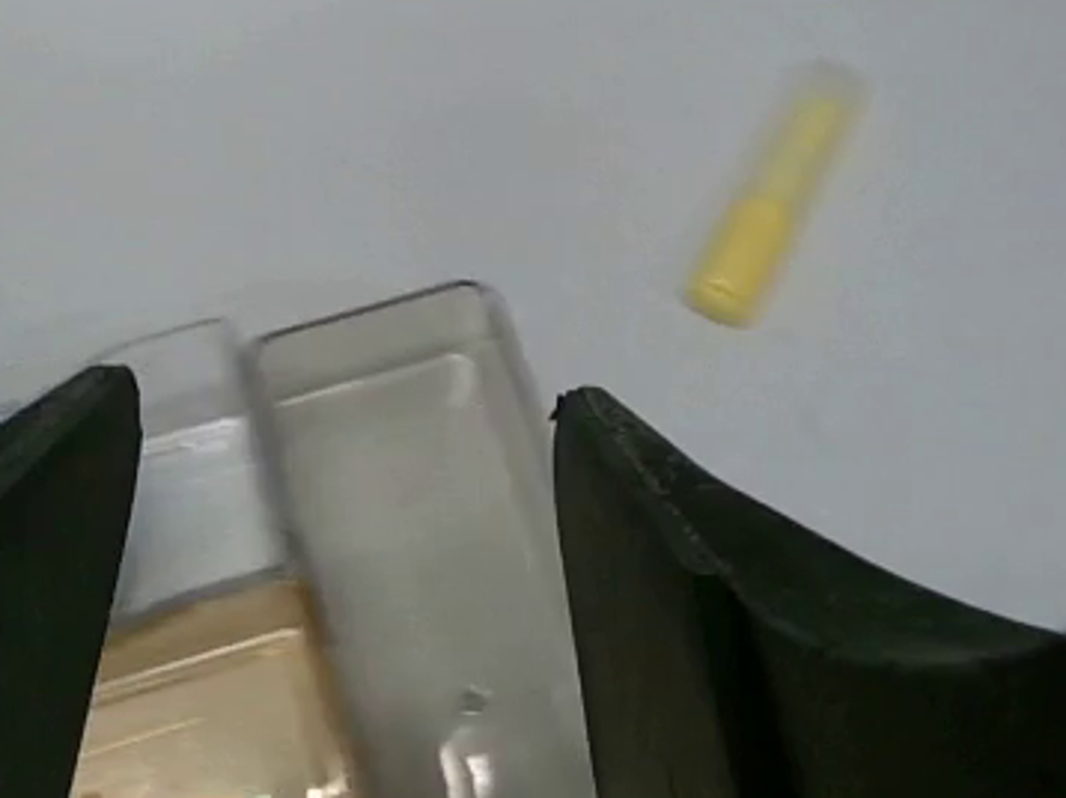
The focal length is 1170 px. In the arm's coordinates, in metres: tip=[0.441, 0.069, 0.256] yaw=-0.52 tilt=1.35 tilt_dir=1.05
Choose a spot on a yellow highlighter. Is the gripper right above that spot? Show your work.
Yellow highlighter: at (739, 263)
Spot straight below the gripper: (365, 678)
Error right in the image ~ 0.131 m
Error up in the image ~ 0.141 m
Image right, in the arm's axes = (cos(yaw), sin(yaw)) = (cos(-0.52), sin(-0.52)) = (0.868, -0.497)
Image up, in the arm's axes = (-sin(yaw), cos(yaw)) = (0.497, 0.868)
Move = error right * image right + error up * image up = 0.131 * (0.868, -0.497) + 0.141 * (0.497, 0.868) = (0.184, 0.057) m
Target = tip + move = (0.441, 0.069) + (0.184, 0.057) = (0.625, 0.126) m
Distance to move = sqrt(0.184**2 + 0.057**2) = 0.193 m
Lined up (within 0.02 m)? 0.193 >= 0.02, so no
